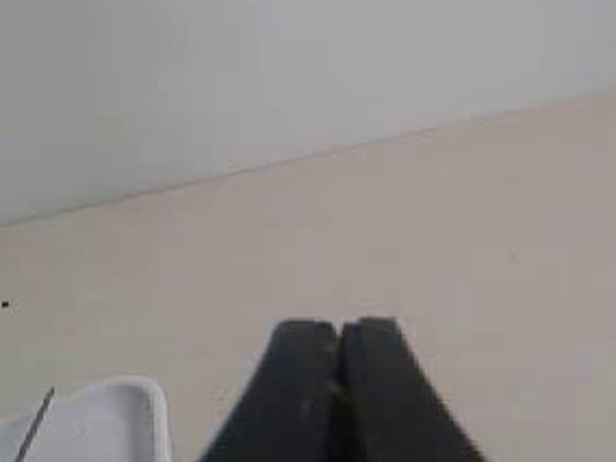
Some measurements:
Could you estimate how far the spot at (265, 152) is from the camera? Round it. Use a full sentence.

The spot at (265, 152) sits 29 inches from the camera.

depth check: the spot at (608, 378) vs the spot at (348, 77), which is farther
Use a full sentence.

Between the spot at (608, 378) and the spot at (348, 77), the greater distance from the camera belongs to the spot at (348, 77).

Tell me: the spot at (415, 231) or the spot at (400, 406), which is nearer the camera? Use a full sentence.

Of the spot at (400, 406) and the spot at (415, 231), the one nearer the lens is the spot at (400, 406).

Please determine how far apart the spot at (419, 90) and the spot at (415, 231) are. Round it. Use a full sentence.

The spot at (419, 90) and the spot at (415, 231) are 5 inches apart.

Can you tell if the spot at (224, 70) is more than 20 inches away from the camera?

Yes.

From where this photo was taken, how far away is the spot at (419, 90)? Round it. Use a full sentence.

From the lens, the spot at (419, 90) is about 28 inches away.

